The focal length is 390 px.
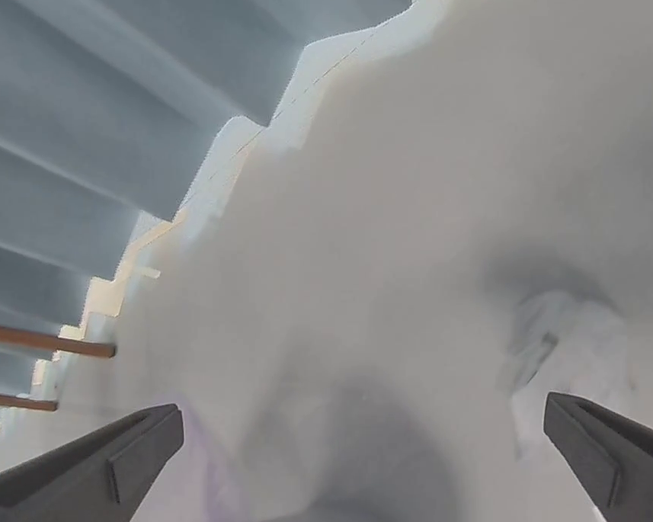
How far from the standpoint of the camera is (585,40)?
0.285m

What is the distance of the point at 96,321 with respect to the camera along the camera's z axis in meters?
0.748

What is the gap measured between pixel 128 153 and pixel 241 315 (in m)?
0.272

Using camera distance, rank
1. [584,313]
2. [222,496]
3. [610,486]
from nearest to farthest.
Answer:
[610,486] → [584,313] → [222,496]

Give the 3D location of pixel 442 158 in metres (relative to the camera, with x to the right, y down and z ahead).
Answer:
(0.111, -0.099, 0.362)

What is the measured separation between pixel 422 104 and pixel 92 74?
41.1cm

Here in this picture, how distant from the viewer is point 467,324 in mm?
307

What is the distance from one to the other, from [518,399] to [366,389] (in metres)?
0.182

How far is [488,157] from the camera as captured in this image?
33.1 cm

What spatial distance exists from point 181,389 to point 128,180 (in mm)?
292

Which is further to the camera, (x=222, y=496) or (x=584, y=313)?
(x=222, y=496)

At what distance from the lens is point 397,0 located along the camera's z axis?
1.301 feet

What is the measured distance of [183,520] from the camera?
44.9 centimetres

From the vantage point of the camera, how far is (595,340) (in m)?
0.208

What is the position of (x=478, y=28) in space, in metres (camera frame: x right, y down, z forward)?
(0.165, -0.254, 0.369)

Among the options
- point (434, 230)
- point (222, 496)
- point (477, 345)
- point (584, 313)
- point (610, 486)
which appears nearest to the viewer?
point (610, 486)

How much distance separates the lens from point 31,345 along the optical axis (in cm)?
56.6

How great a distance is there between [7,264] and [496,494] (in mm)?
807

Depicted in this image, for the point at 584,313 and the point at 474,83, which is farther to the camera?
the point at 474,83

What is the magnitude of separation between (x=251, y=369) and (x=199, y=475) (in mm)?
156

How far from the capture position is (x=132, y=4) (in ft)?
1.092

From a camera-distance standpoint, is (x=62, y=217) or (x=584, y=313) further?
(x=62, y=217)

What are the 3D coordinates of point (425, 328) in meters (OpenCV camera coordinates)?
(0.083, 0.058, 0.329)
